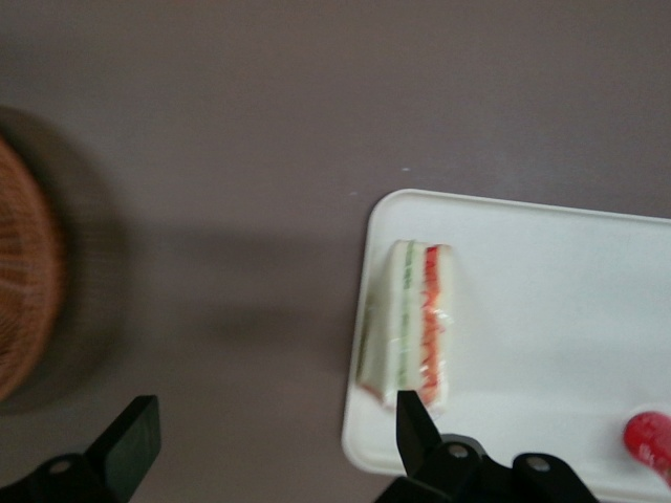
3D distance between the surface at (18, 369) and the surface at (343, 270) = 283 mm
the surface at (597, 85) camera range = 343 mm
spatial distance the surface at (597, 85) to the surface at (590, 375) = 256 mm
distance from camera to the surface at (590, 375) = 370 mm
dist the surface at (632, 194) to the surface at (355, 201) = 241 mm
